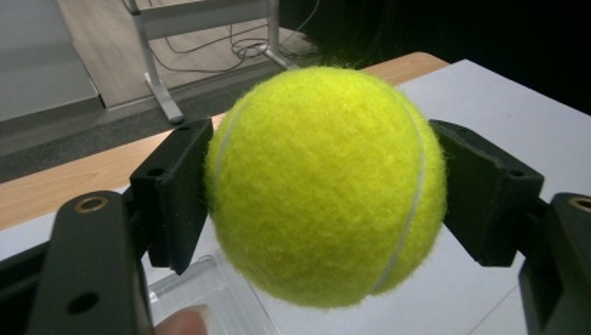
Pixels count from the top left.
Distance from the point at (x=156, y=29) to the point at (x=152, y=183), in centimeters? 186.0
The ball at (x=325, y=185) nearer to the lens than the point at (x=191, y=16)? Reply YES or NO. YES
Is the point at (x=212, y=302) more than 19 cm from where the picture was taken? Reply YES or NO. YES
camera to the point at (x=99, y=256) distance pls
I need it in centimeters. 5.7
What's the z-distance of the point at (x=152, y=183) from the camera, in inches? 2.8
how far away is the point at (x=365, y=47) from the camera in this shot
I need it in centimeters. 177.9
